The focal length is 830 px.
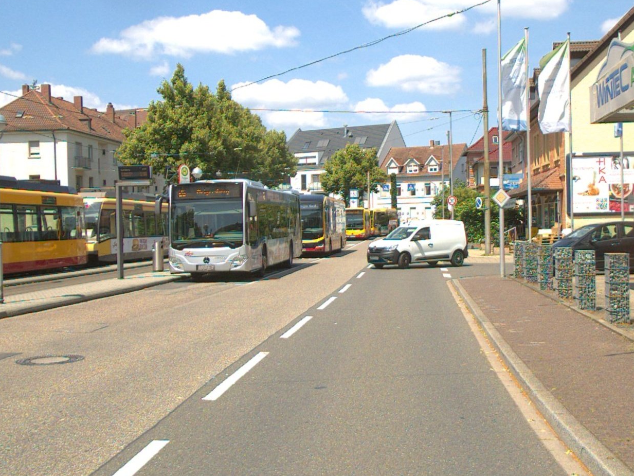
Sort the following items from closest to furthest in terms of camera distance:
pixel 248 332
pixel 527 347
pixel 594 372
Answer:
pixel 594 372, pixel 527 347, pixel 248 332

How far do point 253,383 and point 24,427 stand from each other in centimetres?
248

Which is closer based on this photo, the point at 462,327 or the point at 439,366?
the point at 439,366

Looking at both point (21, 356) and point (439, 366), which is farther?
point (21, 356)

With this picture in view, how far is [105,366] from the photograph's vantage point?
9421 mm

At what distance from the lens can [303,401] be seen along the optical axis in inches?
293

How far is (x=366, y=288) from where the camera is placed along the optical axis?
2162 cm

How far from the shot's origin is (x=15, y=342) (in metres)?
11.5

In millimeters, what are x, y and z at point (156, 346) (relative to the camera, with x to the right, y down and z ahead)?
(-2098, 1344, 10894)

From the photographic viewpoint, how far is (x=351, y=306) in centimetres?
1648

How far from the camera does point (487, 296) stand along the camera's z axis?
58.0 ft

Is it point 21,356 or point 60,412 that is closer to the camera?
point 60,412

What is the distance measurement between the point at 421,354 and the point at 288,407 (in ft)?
11.7

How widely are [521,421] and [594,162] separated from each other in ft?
114

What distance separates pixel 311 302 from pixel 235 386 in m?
9.35

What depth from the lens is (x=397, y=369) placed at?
9.23 m

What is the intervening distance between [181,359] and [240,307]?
251 inches

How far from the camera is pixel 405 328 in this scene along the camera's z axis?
1304cm

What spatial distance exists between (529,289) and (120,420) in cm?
1424

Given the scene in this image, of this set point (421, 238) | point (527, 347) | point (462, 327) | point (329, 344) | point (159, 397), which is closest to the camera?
point (159, 397)

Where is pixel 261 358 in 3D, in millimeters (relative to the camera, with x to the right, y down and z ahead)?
(-655, 1353, 9810)

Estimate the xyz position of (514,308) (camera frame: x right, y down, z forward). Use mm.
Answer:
(3597, 1223, 15059)

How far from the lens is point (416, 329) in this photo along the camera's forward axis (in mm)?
12906
